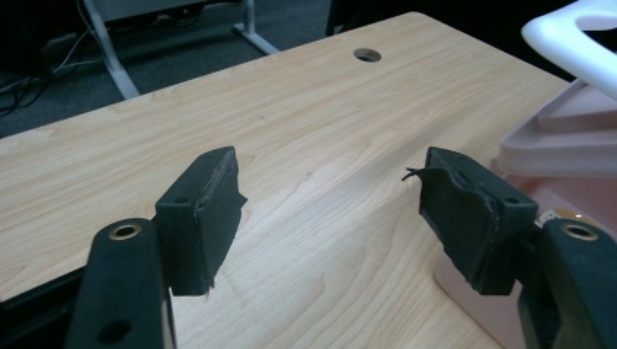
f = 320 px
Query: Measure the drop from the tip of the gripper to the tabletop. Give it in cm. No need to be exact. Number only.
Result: 19
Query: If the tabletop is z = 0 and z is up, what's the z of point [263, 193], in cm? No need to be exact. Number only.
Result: 0
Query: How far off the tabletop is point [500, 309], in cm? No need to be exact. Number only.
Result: 4
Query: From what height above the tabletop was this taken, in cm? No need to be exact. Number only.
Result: 27
